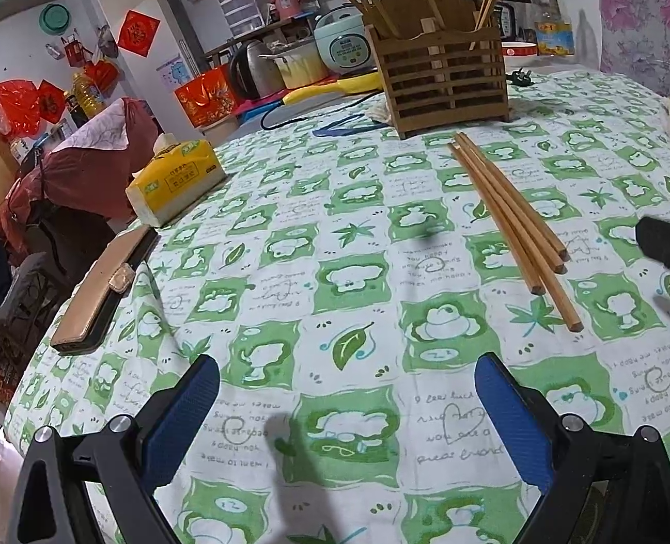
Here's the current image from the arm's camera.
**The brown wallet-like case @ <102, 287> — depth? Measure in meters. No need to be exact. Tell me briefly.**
0.25m from the camera.

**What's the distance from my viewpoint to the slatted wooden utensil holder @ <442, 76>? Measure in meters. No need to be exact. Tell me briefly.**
I'd say 0.28m.

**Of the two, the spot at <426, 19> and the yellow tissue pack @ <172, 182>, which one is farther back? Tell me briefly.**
The farther one is the yellow tissue pack @ <172, 182>.

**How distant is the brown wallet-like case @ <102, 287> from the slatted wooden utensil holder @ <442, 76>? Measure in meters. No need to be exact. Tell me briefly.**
The distance is about 0.41m.

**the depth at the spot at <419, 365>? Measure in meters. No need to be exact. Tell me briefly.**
I'd estimate 0.13m.

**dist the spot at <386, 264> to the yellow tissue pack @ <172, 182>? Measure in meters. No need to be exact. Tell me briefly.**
Just about 0.30m.

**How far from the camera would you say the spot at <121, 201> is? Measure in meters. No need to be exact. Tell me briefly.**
The depth is 1.41m.

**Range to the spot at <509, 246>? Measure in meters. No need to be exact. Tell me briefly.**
It's about 0.16m away.

